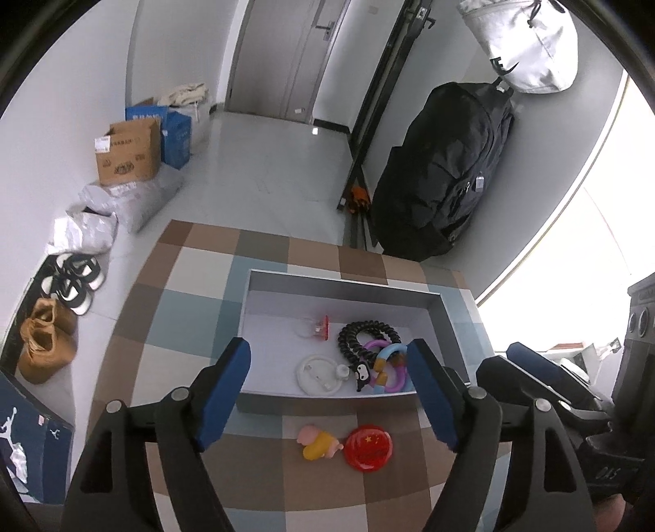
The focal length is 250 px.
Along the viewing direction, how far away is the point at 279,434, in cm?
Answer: 16.6
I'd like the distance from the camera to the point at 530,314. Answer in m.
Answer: 0.417
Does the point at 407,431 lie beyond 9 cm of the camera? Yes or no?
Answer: yes
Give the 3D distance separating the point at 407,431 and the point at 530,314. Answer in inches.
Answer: 17.4
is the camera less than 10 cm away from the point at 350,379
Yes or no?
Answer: no
